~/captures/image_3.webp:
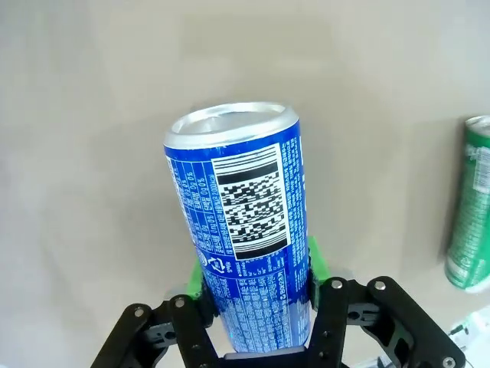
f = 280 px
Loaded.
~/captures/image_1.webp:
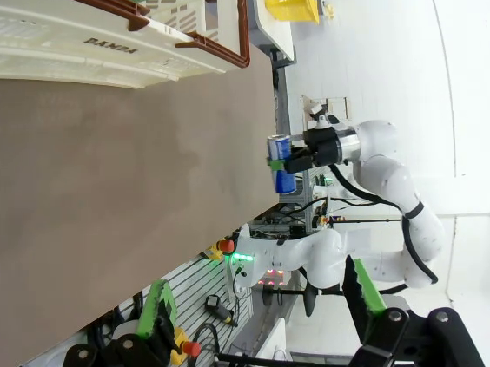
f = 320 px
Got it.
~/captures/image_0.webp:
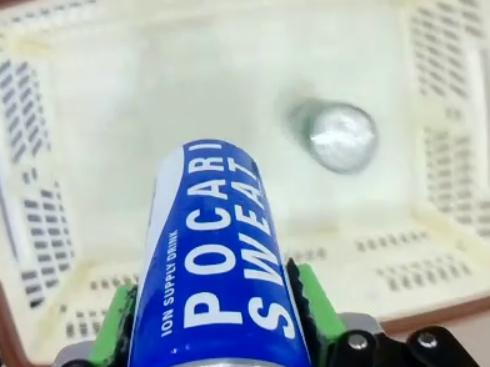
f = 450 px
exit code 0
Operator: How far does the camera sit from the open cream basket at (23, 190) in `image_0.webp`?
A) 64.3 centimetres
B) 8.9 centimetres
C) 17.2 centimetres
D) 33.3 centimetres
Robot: D
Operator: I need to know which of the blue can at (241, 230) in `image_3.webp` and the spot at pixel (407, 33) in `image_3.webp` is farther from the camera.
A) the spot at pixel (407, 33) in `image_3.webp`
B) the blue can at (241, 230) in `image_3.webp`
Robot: A
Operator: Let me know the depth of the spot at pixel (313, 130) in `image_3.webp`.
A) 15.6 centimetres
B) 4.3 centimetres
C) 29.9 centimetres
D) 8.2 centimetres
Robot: A
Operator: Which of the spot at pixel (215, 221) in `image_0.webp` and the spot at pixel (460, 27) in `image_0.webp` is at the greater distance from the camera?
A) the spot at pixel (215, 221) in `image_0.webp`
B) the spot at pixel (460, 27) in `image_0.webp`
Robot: B
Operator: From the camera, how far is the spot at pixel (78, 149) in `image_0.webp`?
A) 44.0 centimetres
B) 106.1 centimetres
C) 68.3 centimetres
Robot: A
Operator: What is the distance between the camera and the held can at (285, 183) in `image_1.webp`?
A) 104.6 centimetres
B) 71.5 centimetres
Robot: B
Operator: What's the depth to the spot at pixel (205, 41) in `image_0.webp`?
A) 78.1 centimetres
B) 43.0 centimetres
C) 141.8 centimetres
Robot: B
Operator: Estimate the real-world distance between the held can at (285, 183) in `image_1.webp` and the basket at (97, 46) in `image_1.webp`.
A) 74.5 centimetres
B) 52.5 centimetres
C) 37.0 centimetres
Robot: B
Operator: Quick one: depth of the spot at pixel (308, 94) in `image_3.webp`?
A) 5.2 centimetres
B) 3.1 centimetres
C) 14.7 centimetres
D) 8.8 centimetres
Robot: C
